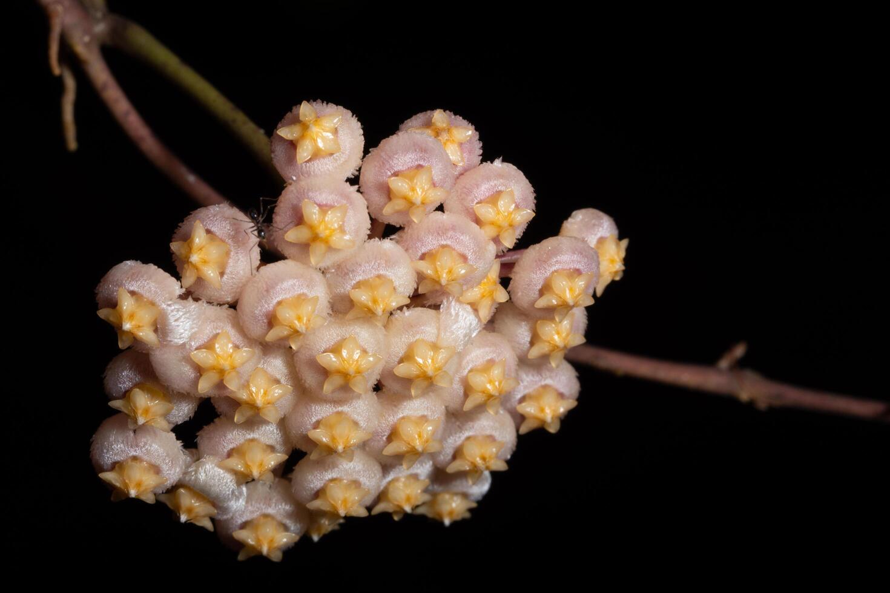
From the viewpoint of this photo, the green stem segment is 5.3 in away.
The hoya flower near (319, 221) sits 4.3 in from the camera.
The depth of the pink tinged flower near (406, 178) is 4.4 in.
